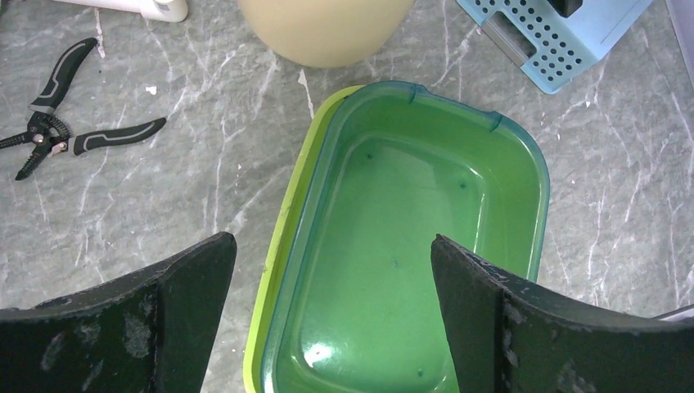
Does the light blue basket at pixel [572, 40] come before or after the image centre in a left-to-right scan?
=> after
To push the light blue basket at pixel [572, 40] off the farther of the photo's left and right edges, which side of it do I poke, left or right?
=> right
